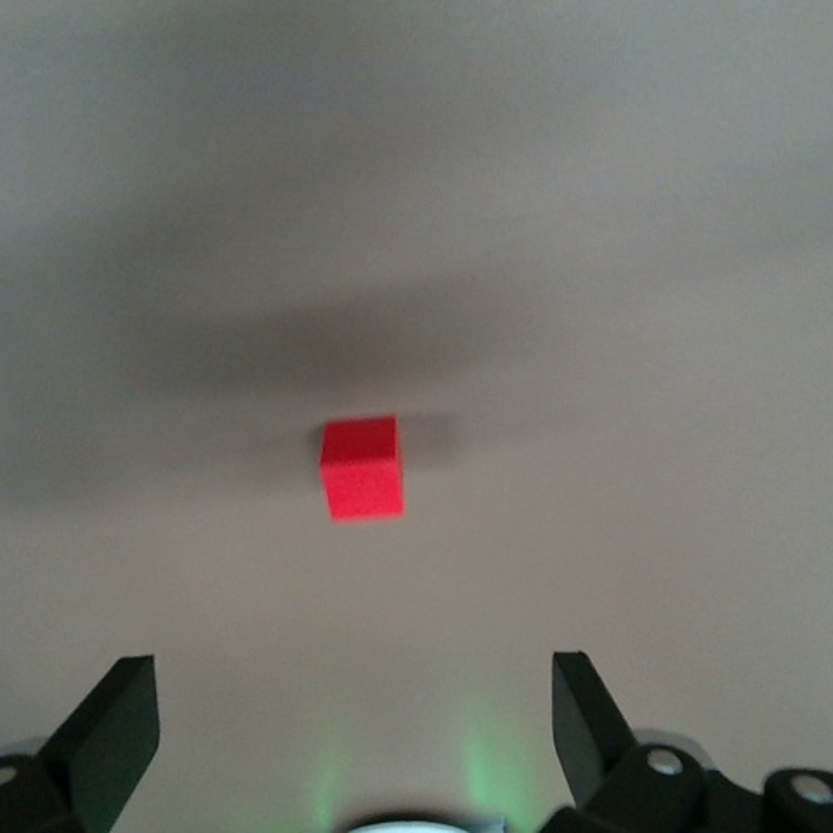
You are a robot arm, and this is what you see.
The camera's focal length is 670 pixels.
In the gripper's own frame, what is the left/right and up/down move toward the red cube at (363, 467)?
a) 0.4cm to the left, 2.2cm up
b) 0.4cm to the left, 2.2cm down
a) 0.4cm to the left, 2.2cm up
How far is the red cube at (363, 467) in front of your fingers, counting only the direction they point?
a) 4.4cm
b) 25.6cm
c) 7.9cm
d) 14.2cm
d) 14.2cm
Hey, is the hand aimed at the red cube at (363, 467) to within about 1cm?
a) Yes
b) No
b) No
